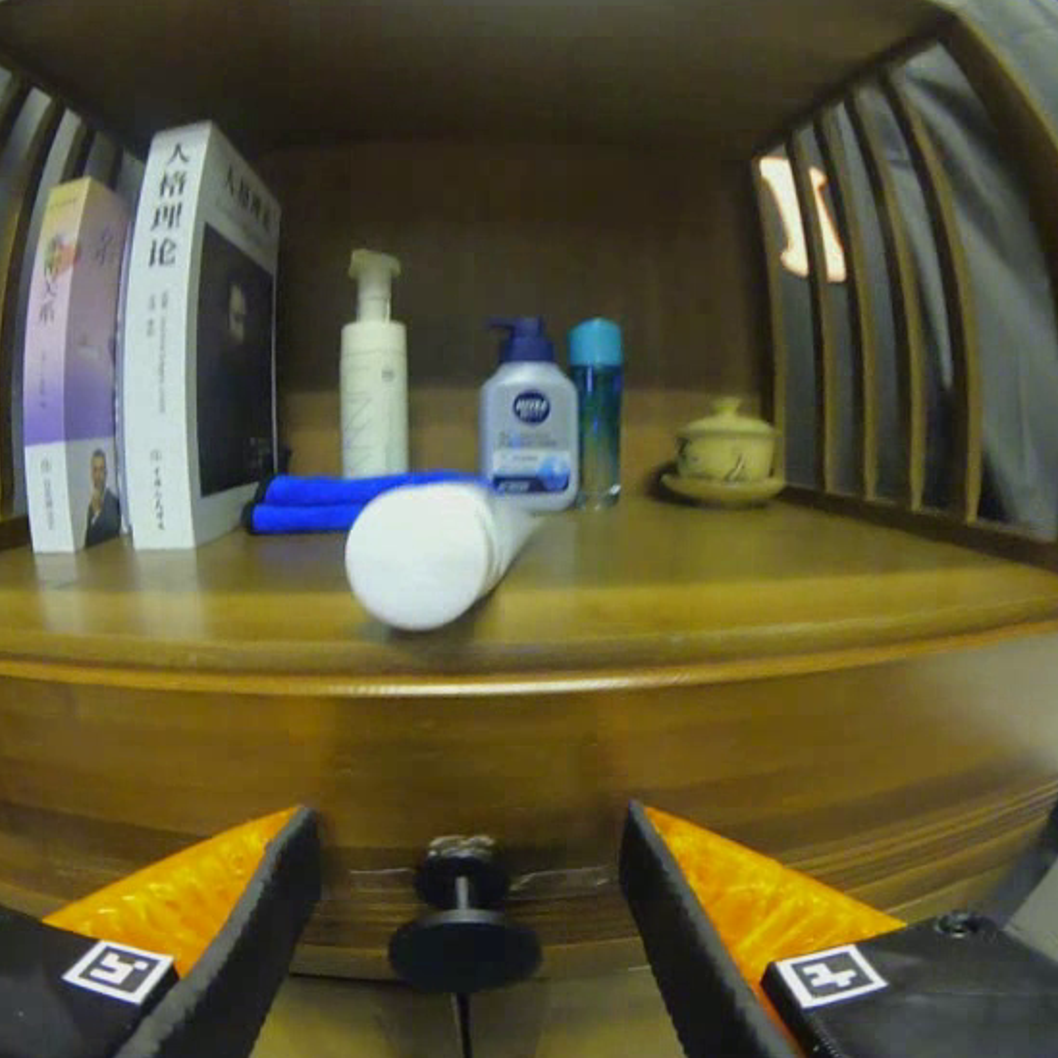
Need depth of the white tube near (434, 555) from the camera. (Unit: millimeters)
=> 150 mm.
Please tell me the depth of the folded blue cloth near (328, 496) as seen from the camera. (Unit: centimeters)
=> 32.7 cm.
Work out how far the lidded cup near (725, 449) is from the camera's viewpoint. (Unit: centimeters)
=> 40.0 cm.
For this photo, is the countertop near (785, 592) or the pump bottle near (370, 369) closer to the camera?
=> The countertop.
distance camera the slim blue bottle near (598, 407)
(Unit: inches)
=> 15.9 in.
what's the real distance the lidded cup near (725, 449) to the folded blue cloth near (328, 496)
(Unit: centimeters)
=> 26.0 cm.
